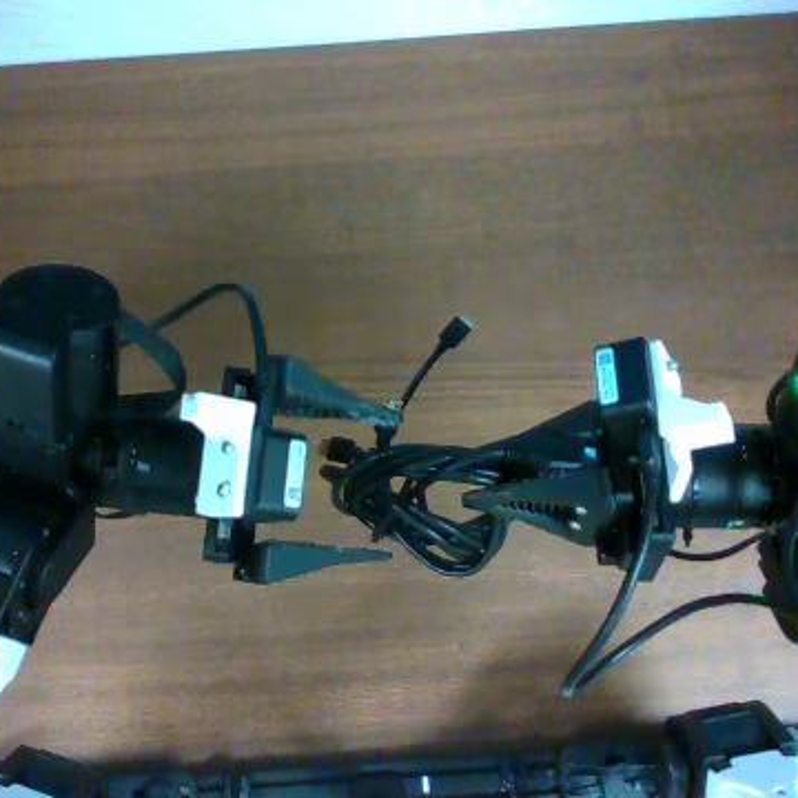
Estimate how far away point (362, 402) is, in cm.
54.3
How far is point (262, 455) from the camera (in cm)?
51.3
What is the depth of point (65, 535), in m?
0.467
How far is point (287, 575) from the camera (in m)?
0.509
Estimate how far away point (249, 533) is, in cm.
55.3
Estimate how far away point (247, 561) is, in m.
0.524
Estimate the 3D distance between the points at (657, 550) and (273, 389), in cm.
21.0
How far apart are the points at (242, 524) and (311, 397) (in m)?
0.082
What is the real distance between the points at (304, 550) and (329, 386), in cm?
8.7
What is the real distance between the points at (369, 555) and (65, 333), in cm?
19.6
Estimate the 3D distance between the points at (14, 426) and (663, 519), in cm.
31.7
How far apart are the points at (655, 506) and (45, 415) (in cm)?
30.2
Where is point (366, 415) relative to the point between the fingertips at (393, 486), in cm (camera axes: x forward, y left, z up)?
0.9, 1.4, 3.9
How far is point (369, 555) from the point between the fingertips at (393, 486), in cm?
4.3
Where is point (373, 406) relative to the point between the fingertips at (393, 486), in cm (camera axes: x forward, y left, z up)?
-0.7, 1.1, 4.4
